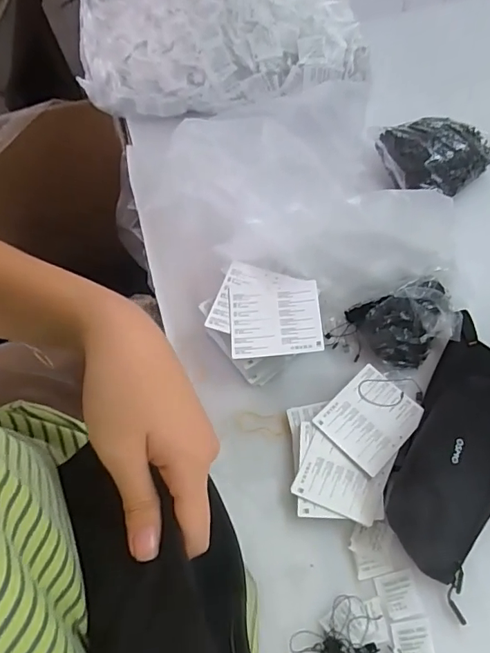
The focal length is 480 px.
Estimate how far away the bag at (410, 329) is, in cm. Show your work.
Edge pixels: (362, 342), (448, 295)
Actual size ≈ 11.6 cm
Size in pixels = √((448 - 362)² + (342 - 295)²) = 98 px
Distance from the camera = focal length · actual size / size in pixels = 480 · 11.6 / 98 = 56.8 cm
